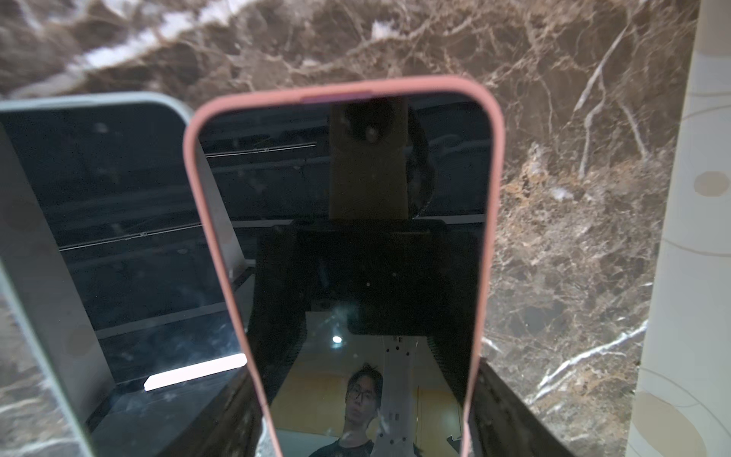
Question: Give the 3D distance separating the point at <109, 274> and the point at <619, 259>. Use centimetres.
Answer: 26.7 cm

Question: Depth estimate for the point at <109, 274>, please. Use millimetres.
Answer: 98 mm

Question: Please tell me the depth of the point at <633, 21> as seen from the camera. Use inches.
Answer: 5.0 in

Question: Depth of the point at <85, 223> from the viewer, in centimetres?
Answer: 9.2 cm

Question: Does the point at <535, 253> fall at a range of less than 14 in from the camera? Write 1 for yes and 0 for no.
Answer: 1

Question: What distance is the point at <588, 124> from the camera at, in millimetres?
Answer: 135 mm

